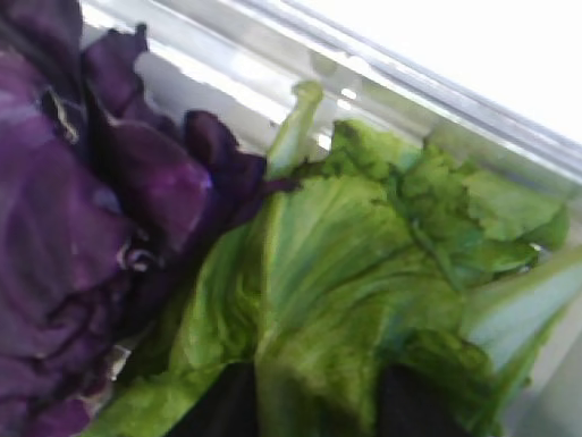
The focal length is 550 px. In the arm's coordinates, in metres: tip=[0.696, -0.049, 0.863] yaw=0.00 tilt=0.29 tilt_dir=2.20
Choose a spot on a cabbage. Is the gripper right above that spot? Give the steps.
Cabbage: at (91, 201)
Going straight down, the gripper lands at: (318, 408)
Gap right in the picture ≈ -0.043 m
Gap up in the picture ≈ 0.044 m
Picture right, in the arm's axes = (cos(yaw), sin(yaw)) = (cos(0.00), sin(0.00)) = (1.000, 0.000)
Picture up, in the arm's axes = (-sin(yaw), cos(yaw)) = (0.000, 1.000)
Move = gap right * picture right + gap up * picture up = -0.043 * (1.000, 0.000) + 0.044 * (0.000, 1.000) = (-0.043, 0.044) m
New position = tip + move = (0.696, -0.049) + (-0.043, 0.044) = (0.653, -0.005) m
Length of the move = sqrt((-0.043)^2 + 0.044^2) = 0.062 m
Lined up (within 0.02 m)? 0.062 >= 0.02, so no
